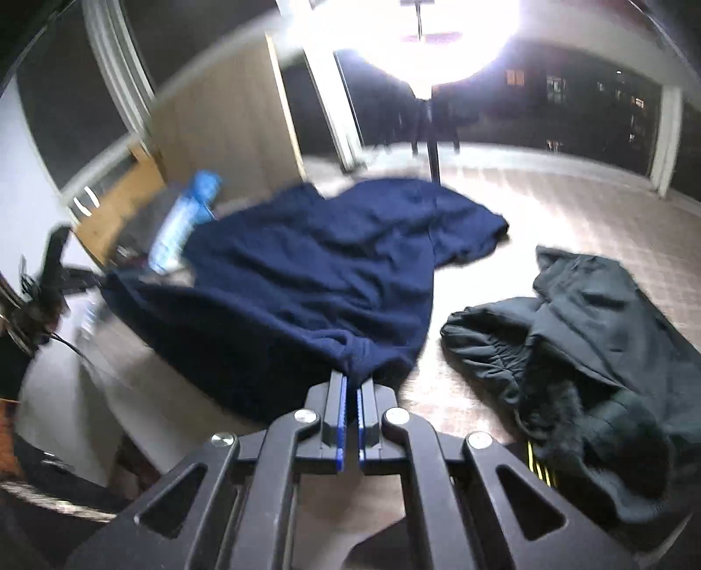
The offset in depth of pixel (448, 415) relative to pixel (538, 482) is 18.7 cm.
Seen from the camera, of pixel (284, 439) and pixel (136, 246) the further one is pixel (136, 246).
The range from the camera to pixel (303, 252) is 41.5 cm.
Pixel (444, 449) has a depth from the camera of 6.4 cm.
The 3D distance between pixel (303, 252) and pixel (538, 482) comes to 40.7 cm.
